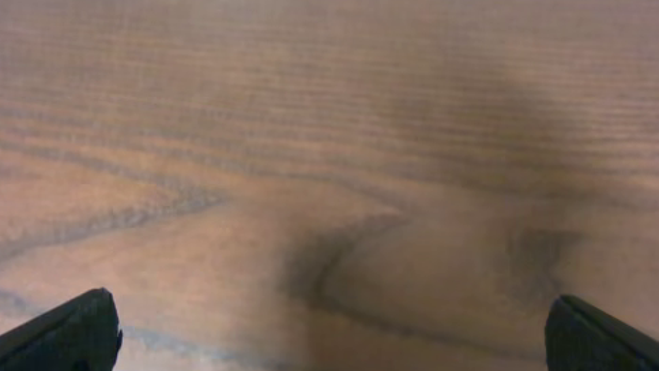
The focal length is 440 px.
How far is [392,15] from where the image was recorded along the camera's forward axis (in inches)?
9.55

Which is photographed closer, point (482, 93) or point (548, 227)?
point (548, 227)

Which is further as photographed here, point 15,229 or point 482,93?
point 482,93

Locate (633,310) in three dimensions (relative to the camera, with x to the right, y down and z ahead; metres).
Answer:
(0.125, 0.051, 0.184)

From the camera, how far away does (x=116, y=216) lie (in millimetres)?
191

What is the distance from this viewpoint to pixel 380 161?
20.7cm

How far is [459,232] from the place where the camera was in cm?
19.4

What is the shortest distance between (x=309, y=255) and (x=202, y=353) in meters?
0.056

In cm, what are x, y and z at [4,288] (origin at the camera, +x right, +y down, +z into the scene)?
(-13.1, 4.1, 17.7)

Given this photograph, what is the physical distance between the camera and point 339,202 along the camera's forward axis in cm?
19.8

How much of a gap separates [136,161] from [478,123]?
0.537ft

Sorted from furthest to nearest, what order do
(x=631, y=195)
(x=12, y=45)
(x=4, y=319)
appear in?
(x=12, y=45), (x=631, y=195), (x=4, y=319)

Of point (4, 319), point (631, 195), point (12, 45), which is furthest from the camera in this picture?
point (12, 45)

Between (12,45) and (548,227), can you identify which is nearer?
(548,227)

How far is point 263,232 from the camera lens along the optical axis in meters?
0.191

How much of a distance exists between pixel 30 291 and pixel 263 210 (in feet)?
0.322

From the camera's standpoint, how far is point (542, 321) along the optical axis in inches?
7.13

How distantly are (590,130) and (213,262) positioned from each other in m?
0.190

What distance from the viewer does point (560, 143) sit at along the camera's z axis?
21.3cm

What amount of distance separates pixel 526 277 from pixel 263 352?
0.112m

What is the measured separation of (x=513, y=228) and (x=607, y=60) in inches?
4.61

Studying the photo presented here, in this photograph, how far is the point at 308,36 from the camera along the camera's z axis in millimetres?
234

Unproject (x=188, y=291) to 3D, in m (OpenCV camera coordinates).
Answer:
(-0.057, 0.043, 0.180)
